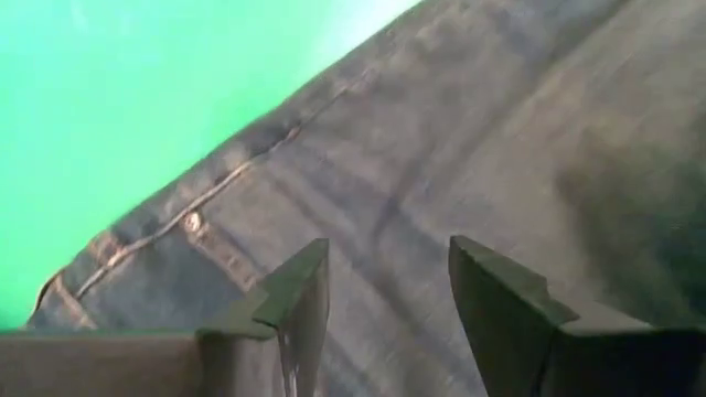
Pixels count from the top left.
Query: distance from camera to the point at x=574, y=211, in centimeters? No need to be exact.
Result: About 24 cm.
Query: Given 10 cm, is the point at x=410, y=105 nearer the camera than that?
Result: No
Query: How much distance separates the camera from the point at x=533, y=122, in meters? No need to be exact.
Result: 0.24 m or so.
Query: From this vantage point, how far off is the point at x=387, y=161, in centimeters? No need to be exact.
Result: Estimated at 22 cm.
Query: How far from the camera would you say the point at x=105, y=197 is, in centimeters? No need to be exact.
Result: Approximately 20 cm.
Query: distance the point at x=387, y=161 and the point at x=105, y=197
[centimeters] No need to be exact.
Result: roughly 16 cm
